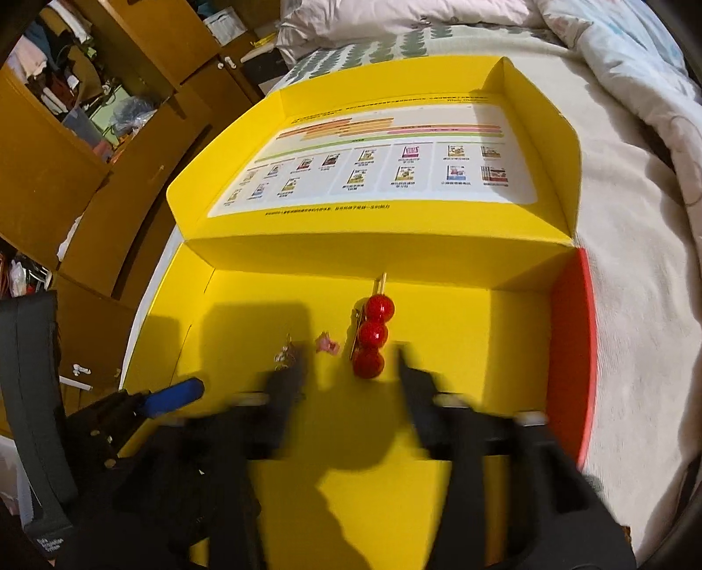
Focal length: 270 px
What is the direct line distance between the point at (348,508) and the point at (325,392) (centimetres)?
About 8.1cm, straight-line.
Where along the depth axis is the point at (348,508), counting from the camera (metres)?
I'd estimate 0.123m.
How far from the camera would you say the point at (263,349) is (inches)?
Estimated at 8.0in.
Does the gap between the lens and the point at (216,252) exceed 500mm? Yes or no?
No.
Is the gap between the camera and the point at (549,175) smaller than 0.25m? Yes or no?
Yes.
